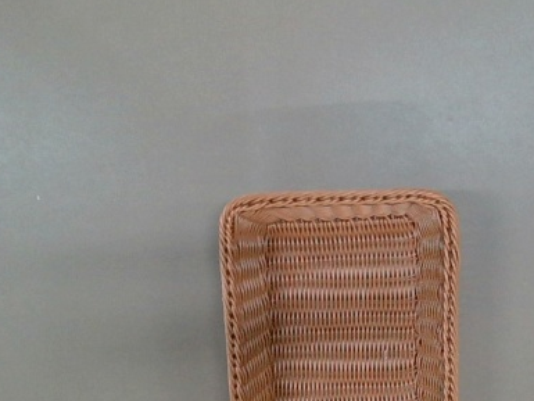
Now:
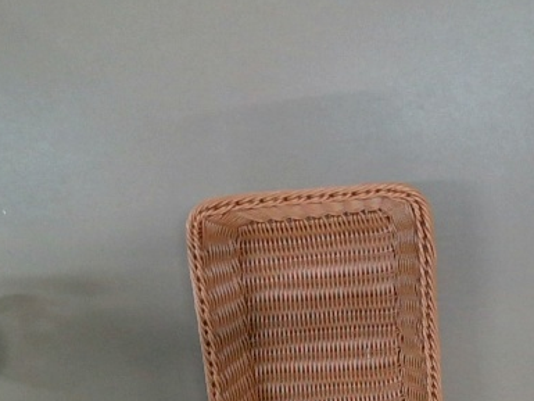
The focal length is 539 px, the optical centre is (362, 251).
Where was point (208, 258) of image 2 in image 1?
[238, 253]
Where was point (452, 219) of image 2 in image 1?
[475, 229]
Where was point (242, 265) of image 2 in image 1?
[268, 262]
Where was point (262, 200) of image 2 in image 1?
[296, 199]
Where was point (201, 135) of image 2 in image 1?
[237, 134]
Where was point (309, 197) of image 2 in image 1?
[341, 199]
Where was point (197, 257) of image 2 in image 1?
[228, 251]
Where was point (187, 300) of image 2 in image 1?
[216, 292]
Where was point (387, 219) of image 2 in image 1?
[412, 225]
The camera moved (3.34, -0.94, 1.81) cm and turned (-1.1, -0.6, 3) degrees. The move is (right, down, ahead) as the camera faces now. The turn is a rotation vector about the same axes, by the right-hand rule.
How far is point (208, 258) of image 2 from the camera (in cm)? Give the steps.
In image 1: (238, 253)
Lens distortion: small
Without the rotation = (238, 253) rotated by (1.1, 0.6, -3) degrees = (244, 249)
Parallax in x = 244 - 208 = 36 px
Pixels from centre = 244 - 362 = -118 px
Depth = (focal length · move right - pixels from centre · move ahead) / parallax = (539 · 3.34 - (-118) · 1.81) / 36 = (1800.26 - (-213.58)) / 36 = 2013.84 / 36 = 55.9 cm
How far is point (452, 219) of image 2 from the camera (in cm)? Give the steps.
In image 1: (475, 229)
Lens distortion: small
Without the rotation = (475, 229) rotated by (1.1, 0.6, -3) degrees = (479, 213)
Parallax in x = 479 - 452 = 27 px
Pixels from centre = 479 - 362 = 117 px
Depth = (focal length · move right - pixels from centre · move ahead) / parallax = (539 · 3.34 - 117 · 1.81) / 27 = (1800.26 - 211.77) / 27 = 1588.49 / 27 = 58.8 cm
